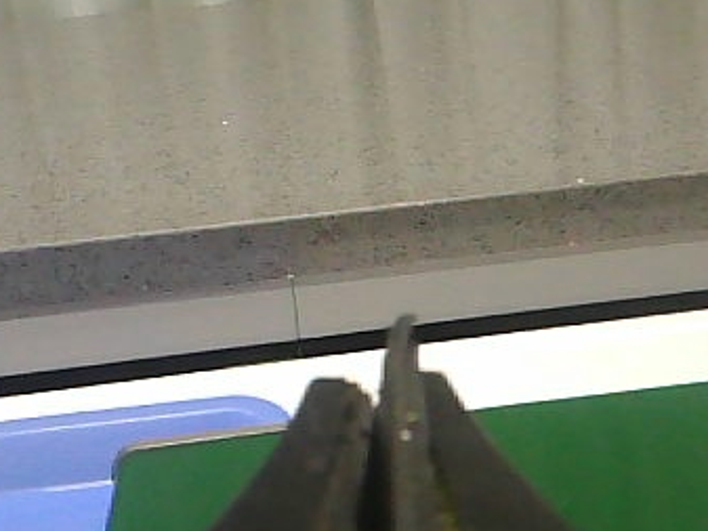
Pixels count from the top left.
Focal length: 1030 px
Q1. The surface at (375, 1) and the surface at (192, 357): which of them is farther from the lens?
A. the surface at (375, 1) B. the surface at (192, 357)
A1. A.

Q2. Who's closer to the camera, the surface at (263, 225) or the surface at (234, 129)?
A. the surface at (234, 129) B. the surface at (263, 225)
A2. B.

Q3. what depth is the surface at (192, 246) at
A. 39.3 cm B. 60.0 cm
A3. B.

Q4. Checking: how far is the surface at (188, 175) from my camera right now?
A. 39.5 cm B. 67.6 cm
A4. B.

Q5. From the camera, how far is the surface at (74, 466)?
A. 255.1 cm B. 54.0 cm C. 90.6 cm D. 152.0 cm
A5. B.

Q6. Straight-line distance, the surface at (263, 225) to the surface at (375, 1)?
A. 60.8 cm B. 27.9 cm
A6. A.

